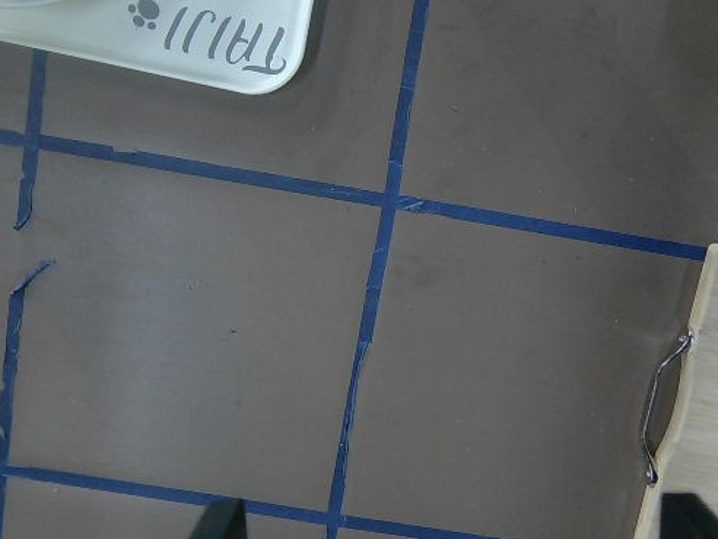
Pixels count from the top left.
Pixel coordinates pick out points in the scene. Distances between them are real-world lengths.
pixel (x=439, y=265)–pixel (x=304, y=127) distance: 13.3 centimeters.
measured depth of pixel (x=257, y=184): 47.2 centimeters.
pixel (x=584, y=145) z distance from camera: 45.8 centimeters.
lens-to-pixel (x=654, y=262) distance: 46.8 centimeters.
3D distance between pixel (x=654, y=262) and pixel (x=488, y=482): 20.1 centimeters.
